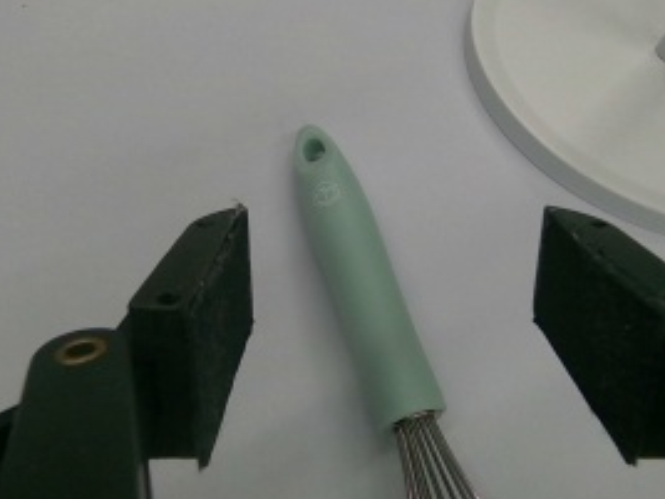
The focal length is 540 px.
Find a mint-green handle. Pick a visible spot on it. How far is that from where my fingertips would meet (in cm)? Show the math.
Where the fingertips would meet: pixel (383, 252), depth ≈ 11.4 cm
Mint-green handle: pixel (398, 376), depth ≈ 16.1 cm
Ahead = object depth − fingertip depth = 16.1 − 11.4 = 4.7 cm
Right of the fingertips ≈ 0.8 cm
Down from the fingertips ≈ 4.0 cm
Distance = √(ahead² + right² + down²) = √(4.7² + 0.8² + 4.0²) = 6.2 cm
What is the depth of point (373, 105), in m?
0.26
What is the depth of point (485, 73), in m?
0.26
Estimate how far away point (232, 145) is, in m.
0.24
